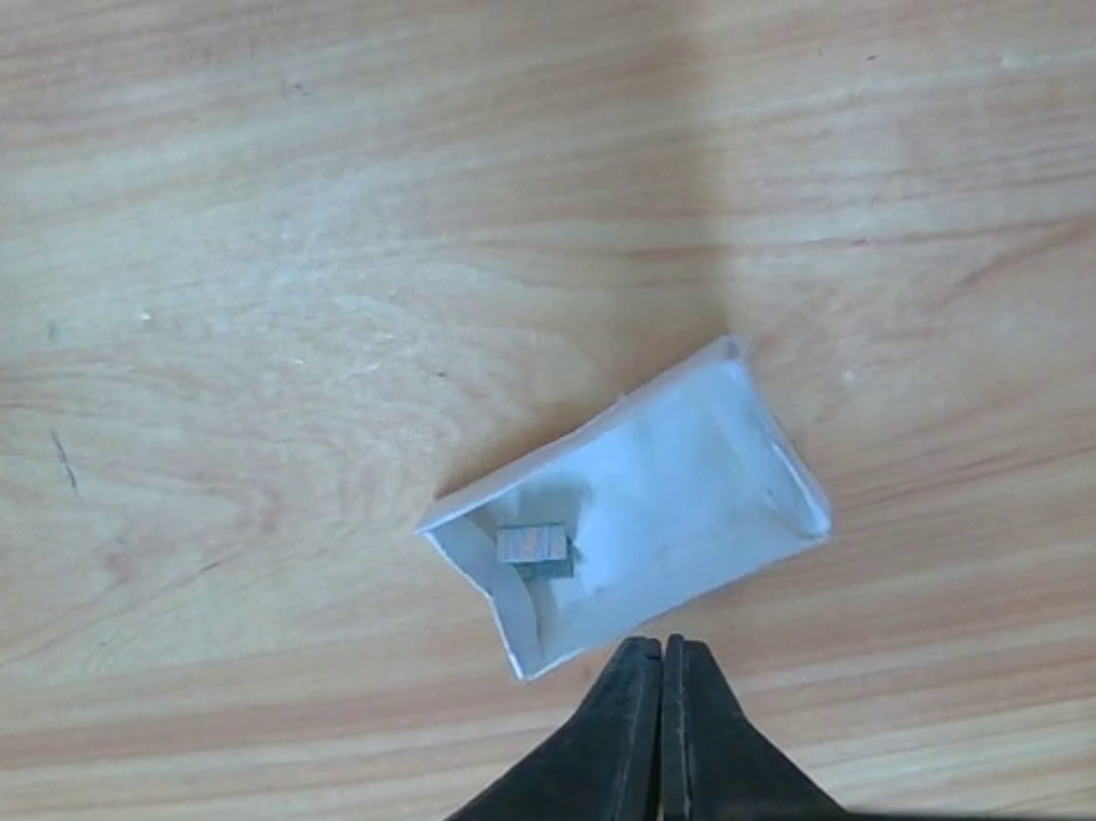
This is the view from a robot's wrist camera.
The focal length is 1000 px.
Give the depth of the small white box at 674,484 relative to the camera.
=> Approximately 15.5 cm
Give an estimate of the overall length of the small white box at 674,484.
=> Approximately 5.3 cm
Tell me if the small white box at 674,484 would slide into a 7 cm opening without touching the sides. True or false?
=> True
